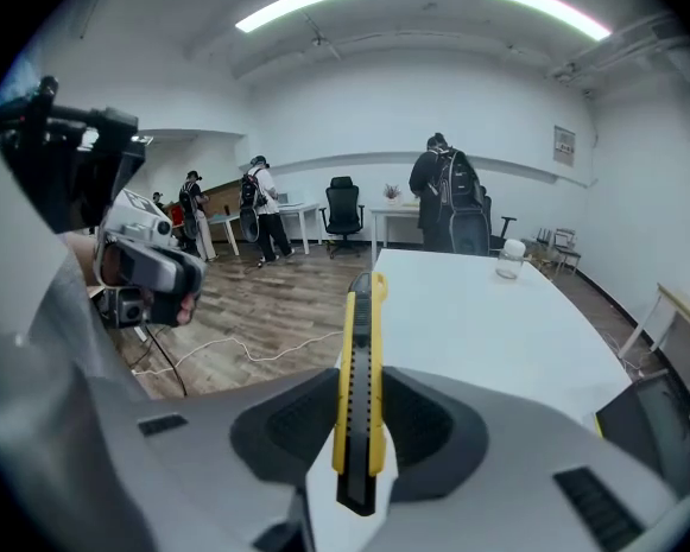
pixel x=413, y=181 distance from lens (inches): 50.1
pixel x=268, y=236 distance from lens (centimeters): 256.2
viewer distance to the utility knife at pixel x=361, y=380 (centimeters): 9.8
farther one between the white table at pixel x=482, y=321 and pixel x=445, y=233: pixel x=445, y=233
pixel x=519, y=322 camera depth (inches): 10.7
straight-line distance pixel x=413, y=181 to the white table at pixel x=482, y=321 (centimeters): 132.6
